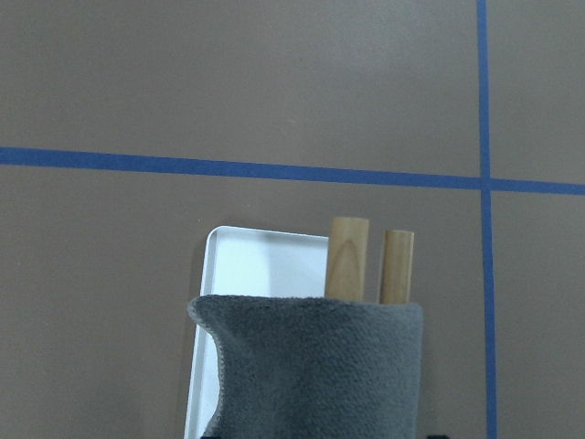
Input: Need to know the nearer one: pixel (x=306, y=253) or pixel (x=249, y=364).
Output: pixel (x=249, y=364)
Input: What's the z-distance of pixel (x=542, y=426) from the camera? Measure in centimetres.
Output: 35.7 centimetres
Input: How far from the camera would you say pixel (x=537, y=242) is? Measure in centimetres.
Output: 36.6 centimetres
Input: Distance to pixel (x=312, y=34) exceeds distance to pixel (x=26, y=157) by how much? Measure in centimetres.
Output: 6.3 centimetres
